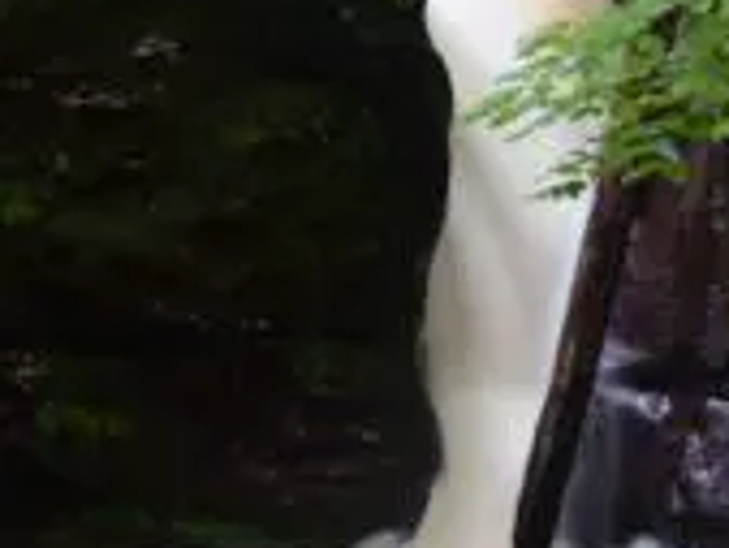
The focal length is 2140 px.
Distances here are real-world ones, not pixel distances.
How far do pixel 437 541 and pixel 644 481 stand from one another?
1373mm

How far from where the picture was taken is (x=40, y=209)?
41.3 ft

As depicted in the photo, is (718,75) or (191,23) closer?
(718,75)

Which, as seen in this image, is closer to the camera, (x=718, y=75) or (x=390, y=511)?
(x=718, y=75)

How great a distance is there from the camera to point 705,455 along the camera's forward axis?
12.6 metres

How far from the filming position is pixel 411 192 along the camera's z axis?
13.3m

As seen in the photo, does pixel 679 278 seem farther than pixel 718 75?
Yes

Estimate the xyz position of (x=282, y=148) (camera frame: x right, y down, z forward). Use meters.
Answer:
(-0.49, -0.74, 12.73)

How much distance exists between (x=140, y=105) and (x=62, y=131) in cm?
49

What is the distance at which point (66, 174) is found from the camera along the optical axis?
12.6 metres

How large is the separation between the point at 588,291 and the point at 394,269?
370 cm

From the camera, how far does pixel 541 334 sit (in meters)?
14.4

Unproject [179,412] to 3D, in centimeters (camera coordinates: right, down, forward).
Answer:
(-115, 85, 1320)

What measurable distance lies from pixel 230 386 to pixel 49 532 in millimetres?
1441

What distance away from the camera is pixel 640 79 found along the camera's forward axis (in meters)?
8.36

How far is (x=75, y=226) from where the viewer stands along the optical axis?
498 inches

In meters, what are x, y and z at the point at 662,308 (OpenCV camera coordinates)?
(1.85, 0.23, 13.74)

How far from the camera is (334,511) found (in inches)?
522

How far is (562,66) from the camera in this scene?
27.8 feet

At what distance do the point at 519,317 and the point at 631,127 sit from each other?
20.8 ft

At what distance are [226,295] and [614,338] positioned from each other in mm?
2519
